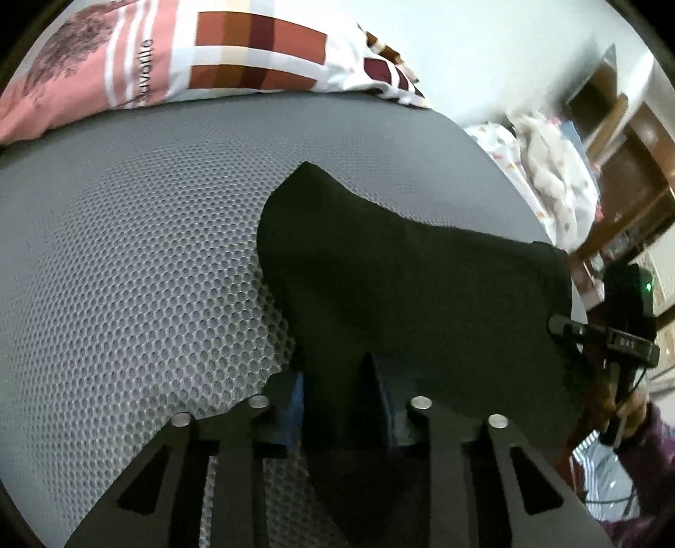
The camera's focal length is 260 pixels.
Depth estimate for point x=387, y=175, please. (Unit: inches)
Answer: 9.9 inches
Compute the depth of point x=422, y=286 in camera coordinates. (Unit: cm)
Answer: 15.5 centimetres
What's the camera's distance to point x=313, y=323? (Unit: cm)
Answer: 12.7 centimetres
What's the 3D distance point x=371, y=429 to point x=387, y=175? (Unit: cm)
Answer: 23.5 centimetres
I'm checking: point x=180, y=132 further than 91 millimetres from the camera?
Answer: Yes
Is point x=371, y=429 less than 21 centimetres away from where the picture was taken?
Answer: Yes
